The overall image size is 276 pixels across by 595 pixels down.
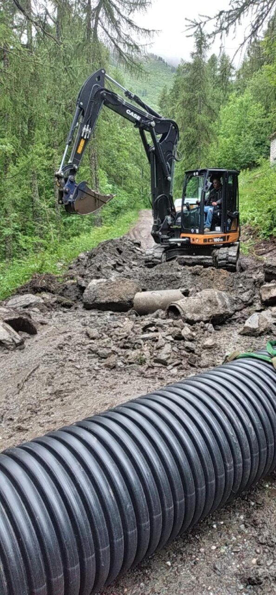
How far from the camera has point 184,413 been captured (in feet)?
8.00

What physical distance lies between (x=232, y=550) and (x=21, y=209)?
13.7 metres

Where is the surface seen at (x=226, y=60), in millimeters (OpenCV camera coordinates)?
(1045, -2781, 4934)

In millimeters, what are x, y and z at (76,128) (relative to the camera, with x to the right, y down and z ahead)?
(-1412, -3892, 9703)

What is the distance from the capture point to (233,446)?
244cm

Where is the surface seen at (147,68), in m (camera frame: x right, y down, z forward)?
(0.31, -7.03, 12.88)

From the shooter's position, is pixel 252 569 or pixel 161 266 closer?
pixel 252 569

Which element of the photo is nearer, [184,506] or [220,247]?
[184,506]

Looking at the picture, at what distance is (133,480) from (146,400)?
64 cm

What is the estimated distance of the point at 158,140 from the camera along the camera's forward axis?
9297mm

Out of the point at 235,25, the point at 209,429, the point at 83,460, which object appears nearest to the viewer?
the point at 83,460

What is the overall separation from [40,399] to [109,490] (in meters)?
2.28

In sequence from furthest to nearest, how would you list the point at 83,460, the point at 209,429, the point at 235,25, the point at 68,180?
1. the point at 68,180
2. the point at 235,25
3. the point at 209,429
4. the point at 83,460

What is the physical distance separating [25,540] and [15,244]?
43.1 ft

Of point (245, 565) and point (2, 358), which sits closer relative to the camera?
point (245, 565)

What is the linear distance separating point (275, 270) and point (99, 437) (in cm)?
552

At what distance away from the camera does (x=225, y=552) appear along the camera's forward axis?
2240mm

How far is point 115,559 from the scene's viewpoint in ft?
6.22

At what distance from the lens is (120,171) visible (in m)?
28.0

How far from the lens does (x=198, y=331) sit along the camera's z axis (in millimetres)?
5441

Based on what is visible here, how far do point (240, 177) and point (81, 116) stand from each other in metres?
22.8

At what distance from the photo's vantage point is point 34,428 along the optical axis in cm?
353

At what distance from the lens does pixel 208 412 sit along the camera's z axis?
8.18ft
